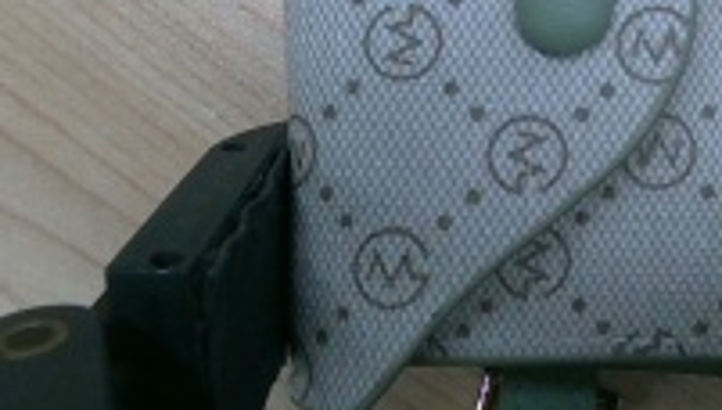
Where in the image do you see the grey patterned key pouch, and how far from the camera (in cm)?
(540, 34), 7.0 cm

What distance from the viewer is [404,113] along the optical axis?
7.6cm

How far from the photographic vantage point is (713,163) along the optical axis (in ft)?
0.244

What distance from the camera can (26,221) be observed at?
0.120m

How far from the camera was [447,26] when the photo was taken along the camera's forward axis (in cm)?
7.3

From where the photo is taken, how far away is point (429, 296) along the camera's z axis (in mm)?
77

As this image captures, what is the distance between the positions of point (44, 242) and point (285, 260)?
0.160ft

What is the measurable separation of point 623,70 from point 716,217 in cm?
1.9

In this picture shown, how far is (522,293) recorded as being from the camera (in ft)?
0.257

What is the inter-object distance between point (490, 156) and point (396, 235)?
12 mm

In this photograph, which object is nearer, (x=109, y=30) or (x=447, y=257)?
(x=447, y=257)

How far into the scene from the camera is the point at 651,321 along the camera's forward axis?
7.7 centimetres

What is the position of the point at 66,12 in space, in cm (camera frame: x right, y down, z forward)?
(-4.2, -2.8, 11.7)

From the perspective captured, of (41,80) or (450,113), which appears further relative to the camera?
(41,80)

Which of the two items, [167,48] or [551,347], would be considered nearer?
[551,347]

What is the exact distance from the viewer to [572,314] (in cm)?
7.8

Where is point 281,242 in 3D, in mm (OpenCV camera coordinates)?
(-8, 4, 87)

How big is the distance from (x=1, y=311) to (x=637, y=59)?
96 mm
